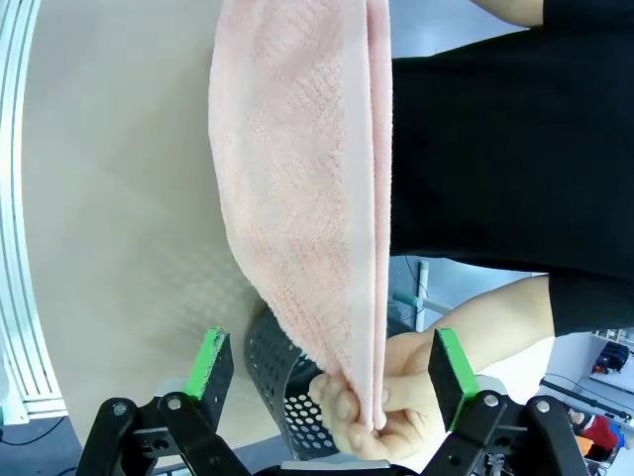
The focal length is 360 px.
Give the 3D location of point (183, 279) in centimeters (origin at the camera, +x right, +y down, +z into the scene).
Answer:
(-21.6, 5.5, 54.5)

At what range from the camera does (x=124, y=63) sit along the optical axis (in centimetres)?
43.8

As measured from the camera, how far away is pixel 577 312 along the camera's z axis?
0.417m

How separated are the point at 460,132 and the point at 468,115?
30 mm

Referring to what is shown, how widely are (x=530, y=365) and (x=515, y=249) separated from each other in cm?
122.7

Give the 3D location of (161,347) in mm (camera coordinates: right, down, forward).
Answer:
(-260, 170, 539)

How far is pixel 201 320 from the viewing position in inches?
22.52

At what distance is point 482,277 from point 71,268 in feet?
8.806

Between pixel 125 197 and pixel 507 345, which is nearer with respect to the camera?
pixel 507 345

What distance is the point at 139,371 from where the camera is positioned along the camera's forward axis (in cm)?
52.2

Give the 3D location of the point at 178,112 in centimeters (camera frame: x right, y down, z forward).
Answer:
(-21.6, -20.4, 49.9)

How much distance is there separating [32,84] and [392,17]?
6.352ft

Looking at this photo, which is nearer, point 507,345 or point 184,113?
point 507,345

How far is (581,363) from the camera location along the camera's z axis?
4.248 m

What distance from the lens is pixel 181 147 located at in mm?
512

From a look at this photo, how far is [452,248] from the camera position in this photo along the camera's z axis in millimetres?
586

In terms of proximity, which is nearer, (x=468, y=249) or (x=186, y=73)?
(x=186, y=73)

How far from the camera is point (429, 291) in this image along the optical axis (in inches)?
88.59

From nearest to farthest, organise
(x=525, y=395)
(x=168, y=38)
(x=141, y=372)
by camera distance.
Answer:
1. (x=168, y=38)
2. (x=141, y=372)
3. (x=525, y=395)

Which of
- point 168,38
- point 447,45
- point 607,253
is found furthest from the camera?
point 447,45

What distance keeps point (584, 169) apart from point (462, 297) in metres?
2.255

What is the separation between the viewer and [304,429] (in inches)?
22.02

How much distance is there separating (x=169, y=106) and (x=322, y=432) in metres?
0.583
